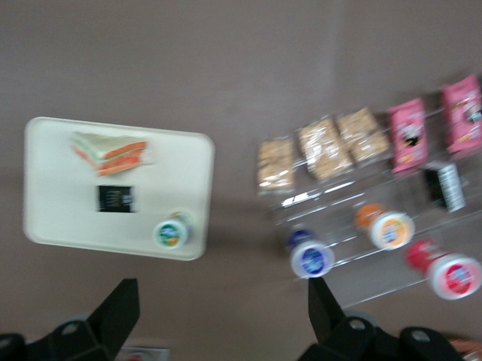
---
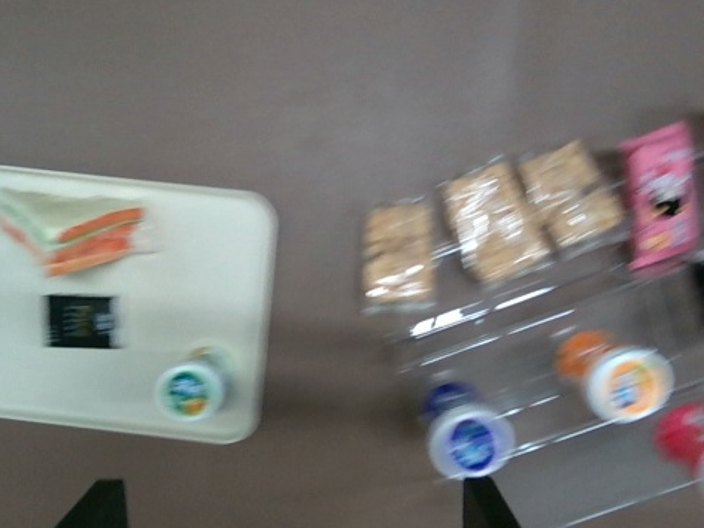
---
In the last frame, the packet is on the right.
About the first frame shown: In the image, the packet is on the right.
